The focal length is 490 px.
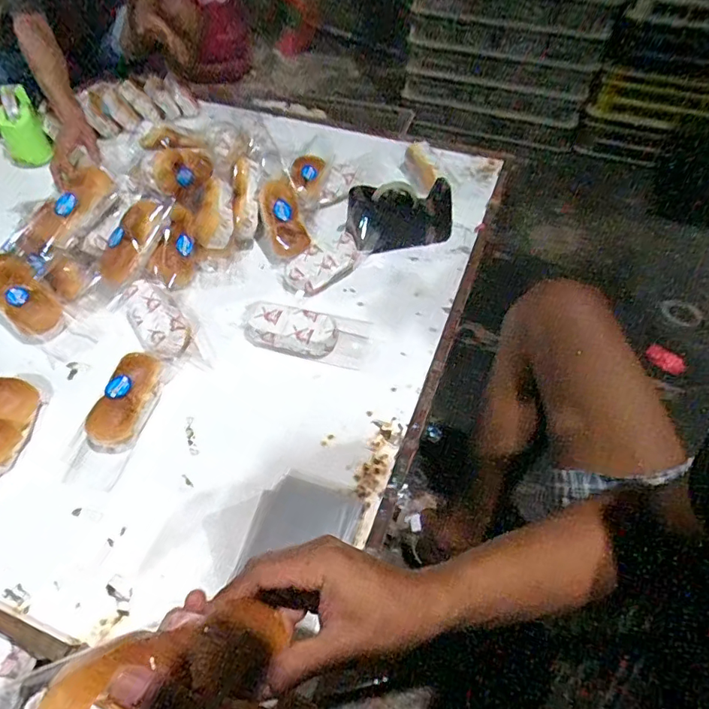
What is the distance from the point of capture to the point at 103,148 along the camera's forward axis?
3.868 feet

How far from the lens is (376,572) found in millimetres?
335

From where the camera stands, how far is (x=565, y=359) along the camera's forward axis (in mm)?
592

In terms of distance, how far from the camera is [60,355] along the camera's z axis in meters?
0.775

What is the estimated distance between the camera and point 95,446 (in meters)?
0.670

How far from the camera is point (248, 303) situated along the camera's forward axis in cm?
85.3

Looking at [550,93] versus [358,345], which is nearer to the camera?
[550,93]

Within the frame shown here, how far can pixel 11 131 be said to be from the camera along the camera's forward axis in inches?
41.61

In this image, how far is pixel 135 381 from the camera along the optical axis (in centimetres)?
69.2

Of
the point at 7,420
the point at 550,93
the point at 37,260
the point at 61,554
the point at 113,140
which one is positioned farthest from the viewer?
the point at 113,140

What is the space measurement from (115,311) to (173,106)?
68.1 centimetres

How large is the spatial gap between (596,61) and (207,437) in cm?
61.2

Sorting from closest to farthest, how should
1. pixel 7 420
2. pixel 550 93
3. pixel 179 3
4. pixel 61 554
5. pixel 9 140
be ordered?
1. pixel 550 93
2. pixel 61 554
3. pixel 7 420
4. pixel 9 140
5. pixel 179 3

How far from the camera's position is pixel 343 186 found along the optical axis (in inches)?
40.78

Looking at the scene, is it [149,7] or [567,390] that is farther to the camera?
[149,7]

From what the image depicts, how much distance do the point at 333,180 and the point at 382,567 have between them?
0.870m

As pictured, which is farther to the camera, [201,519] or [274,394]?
[274,394]

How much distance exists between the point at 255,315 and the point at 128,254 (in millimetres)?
248

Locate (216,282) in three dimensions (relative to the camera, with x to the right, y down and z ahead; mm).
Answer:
(-247, -130, 884)

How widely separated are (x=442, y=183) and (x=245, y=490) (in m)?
0.638

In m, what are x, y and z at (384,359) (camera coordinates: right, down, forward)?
(0.049, 0.008, 0.788)

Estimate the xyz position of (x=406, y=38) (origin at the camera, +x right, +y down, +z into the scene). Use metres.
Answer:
(0.144, -0.873, 1.364)

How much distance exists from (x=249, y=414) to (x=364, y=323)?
24.6 centimetres
